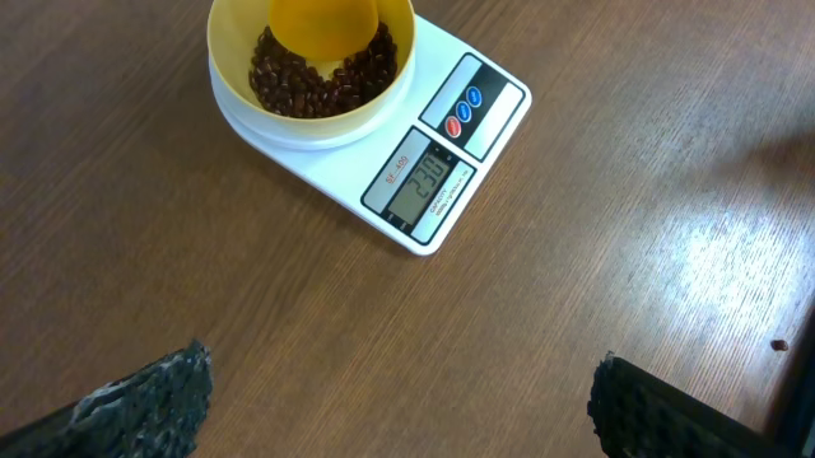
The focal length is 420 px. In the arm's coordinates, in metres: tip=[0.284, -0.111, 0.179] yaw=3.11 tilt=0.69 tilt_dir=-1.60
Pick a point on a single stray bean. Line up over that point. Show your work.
Single stray bean: pixel (778, 344)
Where the gripper would land: (407, 345)
Error right in the image ≈ 0.263 m
Error up in the image ≈ 0.002 m
Image right, in the arm's axes = (cos(yaw), sin(yaw)) = (cos(3.11), sin(3.11)) = (-1.000, 0.032)
Image up, in the arm's axes = (-sin(yaw), cos(yaw)) = (-0.032, -1.000)
Move = error right × image right + error up × image up = 0.263 × (-1.000, 0.032) + 0.002 × (-0.032, -1.000) = (-0.263, 0.006) m
Goal = tip + move = (0.284, -0.111) + (-0.263, 0.006) = (0.021, -0.105) m
Length of the move = √((-0.263)² + 0.006²) = 0.263 m
Lined up to begin with (within 0.02 m)? 0.263 ≥ 0.02, so no
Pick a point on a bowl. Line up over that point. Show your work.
Bowl: pixel (236, 76)
Where the gripper would land: (407, 345)
Error right in the image ≈ -0.108 m
Error up in the image ≈ 0.162 m
Image right, in the arm's axes = (cos(yaw), sin(yaw)) = (cos(3.11), sin(3.11)) = (-1.000, 0.032)
Image up, in the arm's axes = (-sin(yaw), cos(yaw)) = (-0.032, -1.000)
Move = error right × image right + error up × image up = -0.108 × (-1.000, 0.032) + 0.162 × (-0.032, -1.000) = (0.103, -0.165) m
Goal = tip + move = (0.284, -0.111) + (0.103, -0.165) = (0.387, -0.276) m
Length of the move = √(0.103² + (-0.165)²) = 0.195 m
Lined up to begin with (within 0.02 m)? 0.195 ≥ 0.02, so no
